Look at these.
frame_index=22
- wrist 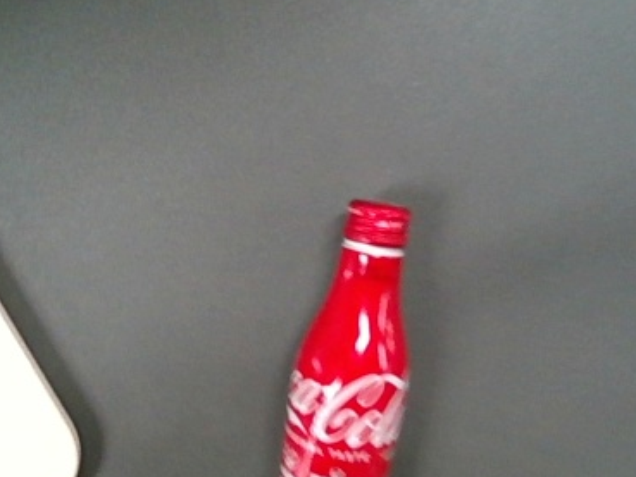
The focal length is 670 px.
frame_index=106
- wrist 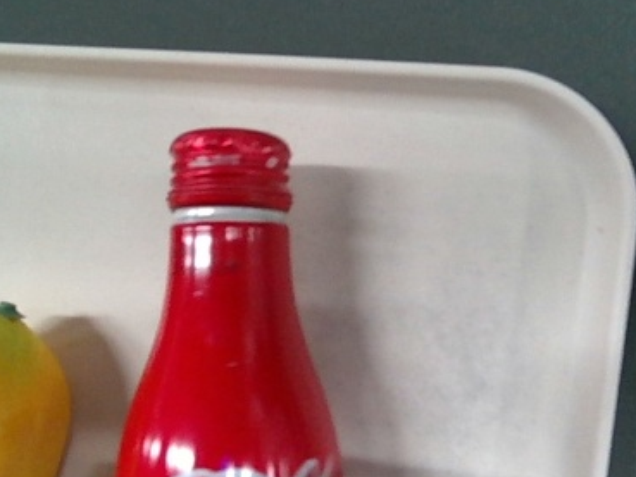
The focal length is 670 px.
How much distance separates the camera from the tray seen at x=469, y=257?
17.6 centimetres
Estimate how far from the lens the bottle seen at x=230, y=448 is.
13.1 centimetres
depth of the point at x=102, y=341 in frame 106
19.3 centimetres
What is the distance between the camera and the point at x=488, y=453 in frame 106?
16.9 centimetres
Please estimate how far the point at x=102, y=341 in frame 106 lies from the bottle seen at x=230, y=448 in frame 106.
7.8 centimetres
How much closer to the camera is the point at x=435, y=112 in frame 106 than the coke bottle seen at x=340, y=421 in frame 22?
9.2 centimetres
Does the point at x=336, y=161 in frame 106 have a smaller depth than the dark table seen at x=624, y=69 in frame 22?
yes
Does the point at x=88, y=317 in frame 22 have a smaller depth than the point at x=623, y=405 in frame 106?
no
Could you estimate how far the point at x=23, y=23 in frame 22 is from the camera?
30.6 centimetres
